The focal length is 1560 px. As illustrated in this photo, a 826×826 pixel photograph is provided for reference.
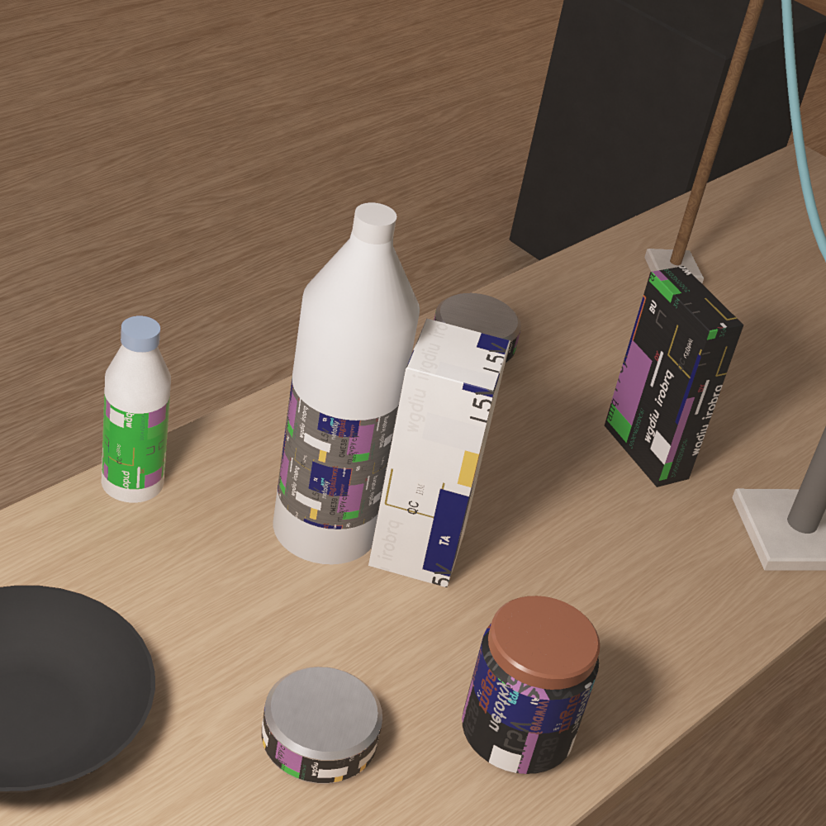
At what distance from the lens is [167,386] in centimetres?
124.1

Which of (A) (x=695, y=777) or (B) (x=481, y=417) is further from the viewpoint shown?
(A) (x=695, y=777)

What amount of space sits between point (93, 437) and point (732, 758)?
3.500ft

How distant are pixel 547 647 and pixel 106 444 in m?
0.41

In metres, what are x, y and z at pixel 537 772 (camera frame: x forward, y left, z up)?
(1.137, -0.091, -0.262)

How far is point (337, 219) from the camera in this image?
3005 mm

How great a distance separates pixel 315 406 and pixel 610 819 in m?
1.03

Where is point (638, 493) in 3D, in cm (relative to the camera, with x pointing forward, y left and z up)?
(140.6, -20.4, -7.3)

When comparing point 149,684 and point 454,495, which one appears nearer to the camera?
point 149,684

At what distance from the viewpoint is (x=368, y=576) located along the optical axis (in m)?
1.27

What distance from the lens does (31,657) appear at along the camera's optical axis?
3.769 feet

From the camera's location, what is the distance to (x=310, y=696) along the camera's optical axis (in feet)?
3.68

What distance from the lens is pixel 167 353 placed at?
8.554 ft

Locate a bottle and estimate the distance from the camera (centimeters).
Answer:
(135,415), 123.8 centimeters

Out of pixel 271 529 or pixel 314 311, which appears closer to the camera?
pixel 314 311

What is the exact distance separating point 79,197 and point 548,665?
2.06 meters

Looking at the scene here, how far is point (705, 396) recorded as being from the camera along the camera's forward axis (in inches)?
53.58

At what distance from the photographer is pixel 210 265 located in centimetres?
282.1
